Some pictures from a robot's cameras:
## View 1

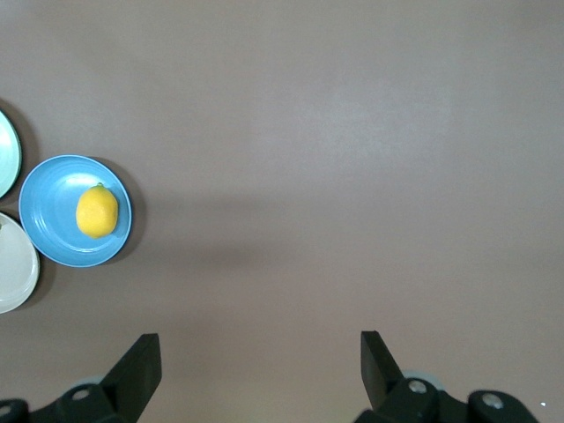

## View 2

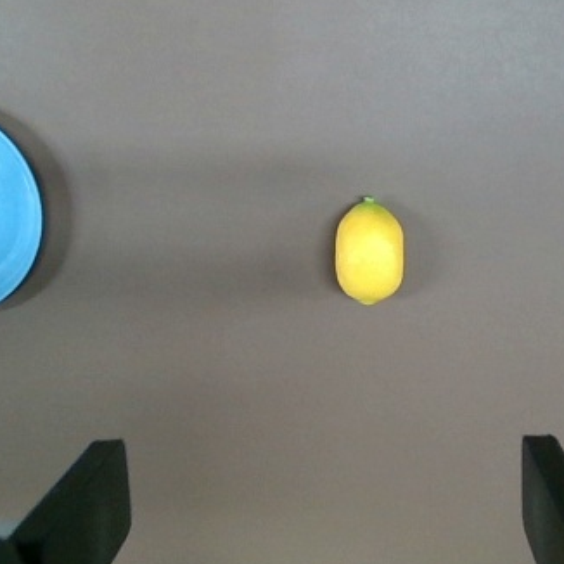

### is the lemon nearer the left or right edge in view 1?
left

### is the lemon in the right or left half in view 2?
right

